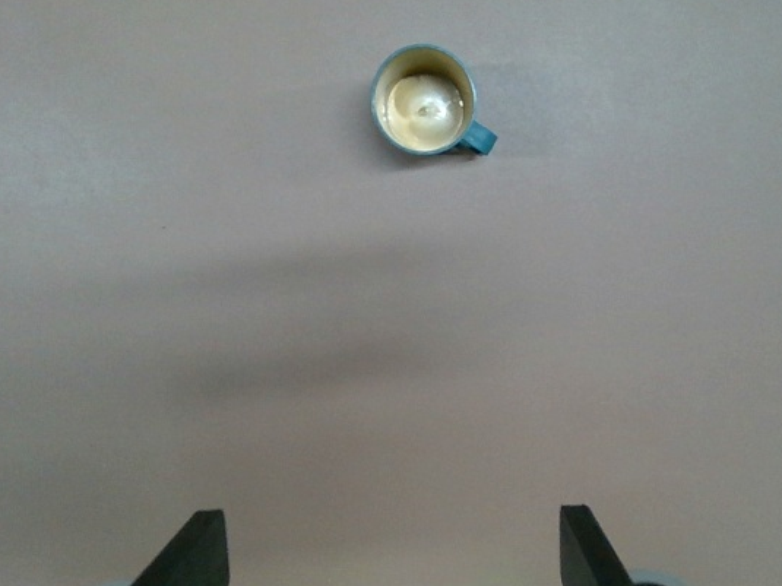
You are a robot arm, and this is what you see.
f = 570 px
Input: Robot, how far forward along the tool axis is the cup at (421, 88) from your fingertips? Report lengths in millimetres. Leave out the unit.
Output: 385
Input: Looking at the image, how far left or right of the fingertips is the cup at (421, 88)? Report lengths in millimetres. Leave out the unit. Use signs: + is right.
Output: 4
